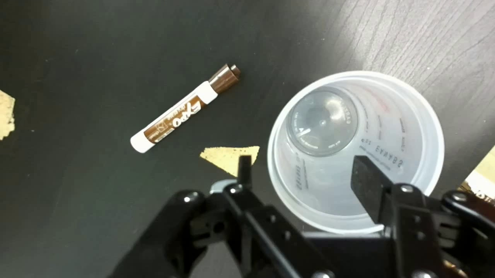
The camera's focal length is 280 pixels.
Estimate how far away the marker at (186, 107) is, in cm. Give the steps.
Physical size ≈ 12.3 cm
Endpoints: (134, 148), (237, 68)
Size in pixels = √((237 − 134)² + (148 − 68)²) = 130 px
Depth = focal length × physical size / size in pixels = 280 × 12.3 / 130 = 26.5 cm
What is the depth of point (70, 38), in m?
0.265
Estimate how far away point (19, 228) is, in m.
0.323
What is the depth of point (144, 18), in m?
0.255
